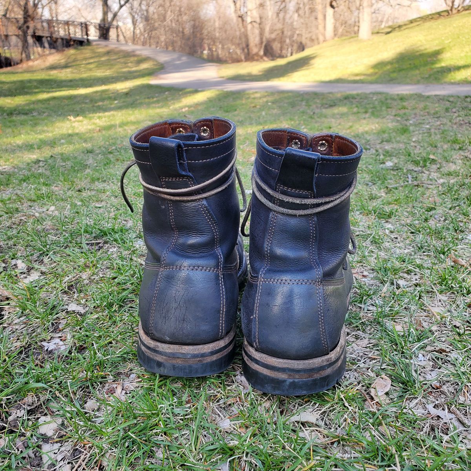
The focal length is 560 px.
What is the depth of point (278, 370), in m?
0.435
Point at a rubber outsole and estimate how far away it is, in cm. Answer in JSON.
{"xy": [189, 353], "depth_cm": 44.9}
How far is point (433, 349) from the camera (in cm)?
50.7
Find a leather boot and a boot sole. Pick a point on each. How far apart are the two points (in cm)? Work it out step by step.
Leather boot: pixel (298, 261), depth ~ 44.9 cm
Boot sole: pixel (294, 371), depth ~ 43.4 cm
Gap across the image ~ 8.5 cm
Depth gap = 44.9 - 43.4 = 1.5 cm
Distance = sqrt(gap across the image**2 + depth gap**2) = sqrt(8.5**2 + 1.5**2) = 8.6 cm
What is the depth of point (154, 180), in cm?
45.8
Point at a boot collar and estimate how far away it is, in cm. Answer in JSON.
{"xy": [184, 149], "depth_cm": 43.8}
